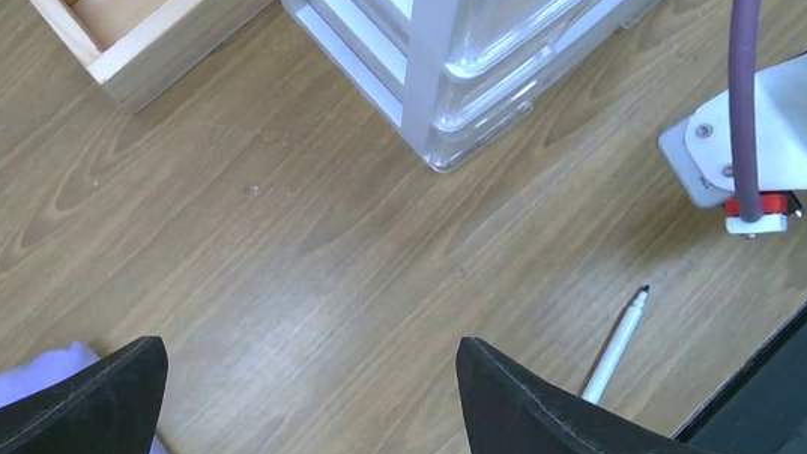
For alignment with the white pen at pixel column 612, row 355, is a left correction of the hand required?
no
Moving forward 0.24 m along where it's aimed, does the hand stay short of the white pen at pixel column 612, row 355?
no
